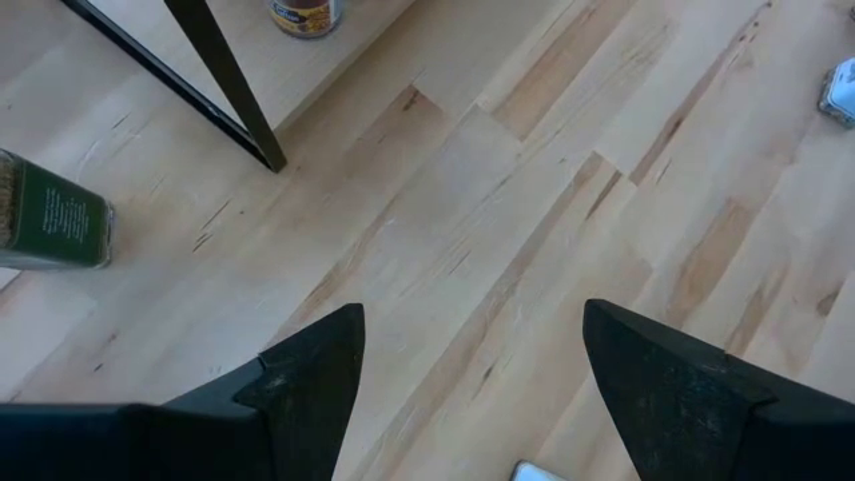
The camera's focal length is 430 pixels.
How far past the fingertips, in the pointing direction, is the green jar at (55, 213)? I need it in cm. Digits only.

10.0

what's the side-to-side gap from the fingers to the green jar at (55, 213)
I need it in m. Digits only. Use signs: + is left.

0.190

